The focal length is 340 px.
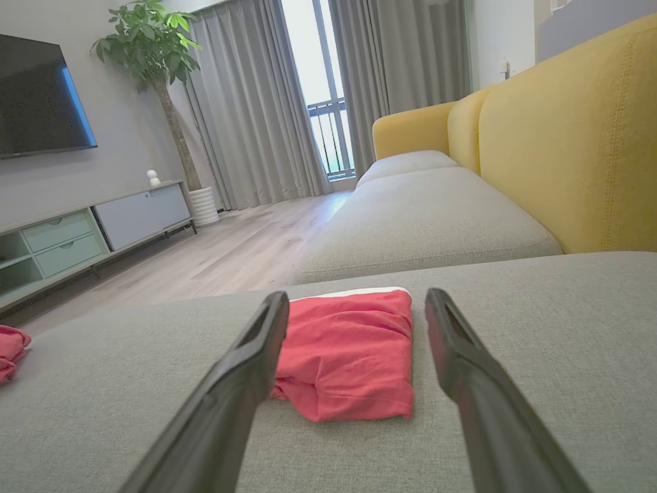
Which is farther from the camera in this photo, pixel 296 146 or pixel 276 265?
pixel 296 146

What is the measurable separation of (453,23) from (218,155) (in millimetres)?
2811

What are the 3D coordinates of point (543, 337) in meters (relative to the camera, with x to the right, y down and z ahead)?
(0.192, 0.081, 0.281)

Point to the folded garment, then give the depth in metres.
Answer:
[352, 349], 0.265 metres

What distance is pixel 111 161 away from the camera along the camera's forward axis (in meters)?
2.93

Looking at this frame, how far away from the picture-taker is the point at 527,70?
93.9 cm

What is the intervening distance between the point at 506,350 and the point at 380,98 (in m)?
3.67

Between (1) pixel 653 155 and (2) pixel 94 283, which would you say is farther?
(2) pixel 94 283

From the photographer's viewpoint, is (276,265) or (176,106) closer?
(276,265)

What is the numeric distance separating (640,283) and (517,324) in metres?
0.17

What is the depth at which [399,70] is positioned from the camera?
343.3 cm

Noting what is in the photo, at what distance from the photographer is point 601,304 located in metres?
0.31

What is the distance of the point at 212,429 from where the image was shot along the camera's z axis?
2.53 inches

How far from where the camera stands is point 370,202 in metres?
1.09

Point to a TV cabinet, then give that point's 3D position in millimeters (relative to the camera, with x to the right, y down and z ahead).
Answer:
(51,239), at (-1589, -35, 2012)

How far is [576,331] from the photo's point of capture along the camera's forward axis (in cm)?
28.0

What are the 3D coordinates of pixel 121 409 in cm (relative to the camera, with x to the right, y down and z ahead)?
(-19.8, 15.6, 31.9)

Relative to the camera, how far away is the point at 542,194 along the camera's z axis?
2.435 feet

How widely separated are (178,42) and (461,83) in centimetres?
262.9
